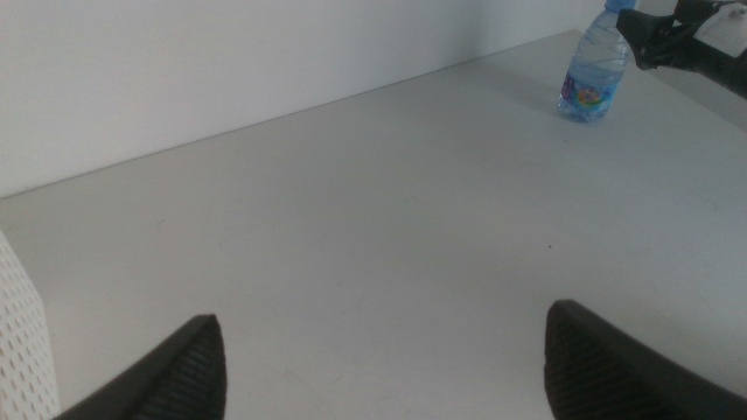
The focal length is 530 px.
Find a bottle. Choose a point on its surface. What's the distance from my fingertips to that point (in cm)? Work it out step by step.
Where the fingertips would meet: pixel (390, 348), depth ≈ 11.9 cm
Bottle: pixel (600, 56), depth ≈ 63.7 cm
Ahead = object depth - fingertip depth = 63.7 - 11.9 = 51.8 cm
Right of the fingertips ≈ 26.8 cm
Down from the fingertips ≈ -21.6 cm
Total distance = sqrt(ahead^2 + right^2 + down^2) = sqrt(51.8^2 + 26.8^2 + (-21.6)^2) = 62.2 cm
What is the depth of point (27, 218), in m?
0.57
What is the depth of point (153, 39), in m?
0.56
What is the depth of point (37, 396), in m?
0.39
